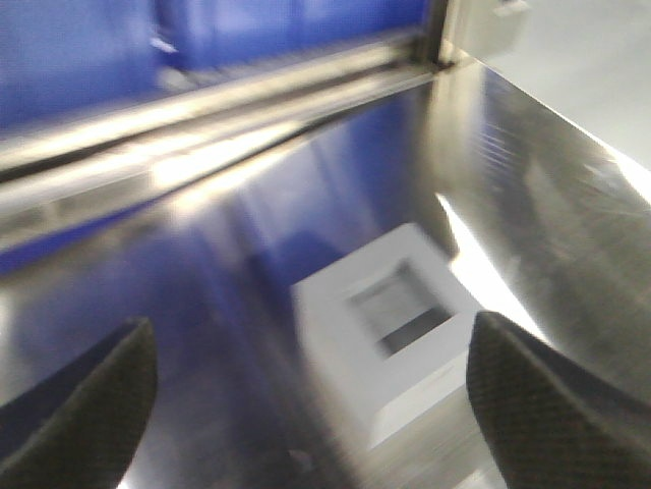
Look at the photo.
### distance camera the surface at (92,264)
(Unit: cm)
42.9 centimeters

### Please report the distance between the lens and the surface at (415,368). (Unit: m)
0.274 meters

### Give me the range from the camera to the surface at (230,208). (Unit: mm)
464 millimeters

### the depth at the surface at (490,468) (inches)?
12.4 inches

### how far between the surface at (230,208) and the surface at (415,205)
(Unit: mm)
169 millimeters

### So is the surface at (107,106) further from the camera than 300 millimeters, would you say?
yes

